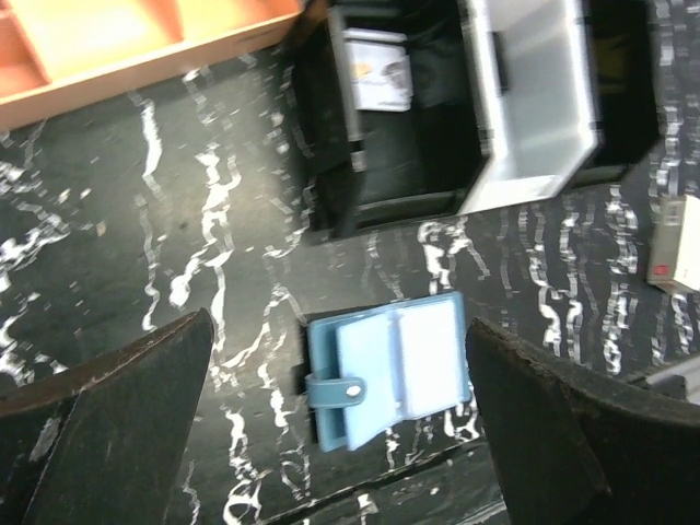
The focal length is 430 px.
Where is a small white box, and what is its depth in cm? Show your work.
Pixel: (677, 244)
Opposite edges: (673, 197), (673, 292)
Span in the image = 292 − 197 = 95 px
True span ≈ 12.1 cm
Distance = focal length × true span / span in the image = 430 × 12.1 / 95 = 54.8 cm
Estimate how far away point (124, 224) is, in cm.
28.1
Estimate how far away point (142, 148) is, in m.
0.285
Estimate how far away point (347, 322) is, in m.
0.330
